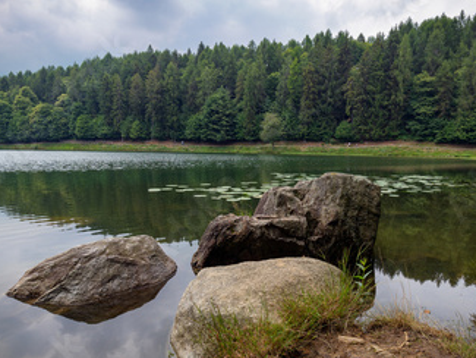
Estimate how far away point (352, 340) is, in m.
3.870
